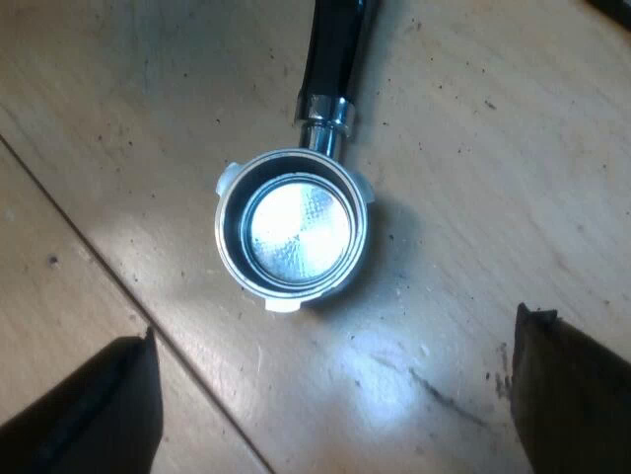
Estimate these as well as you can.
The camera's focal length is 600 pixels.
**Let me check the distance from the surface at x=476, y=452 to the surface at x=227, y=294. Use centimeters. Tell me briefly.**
12.2cm or so.

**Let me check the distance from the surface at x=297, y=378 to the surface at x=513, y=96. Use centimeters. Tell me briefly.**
15.4cm or so.

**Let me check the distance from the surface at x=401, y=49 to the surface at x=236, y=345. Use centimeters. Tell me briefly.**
15.4cm or so.

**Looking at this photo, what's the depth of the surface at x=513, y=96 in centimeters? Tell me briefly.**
Looks like 26.5cm.

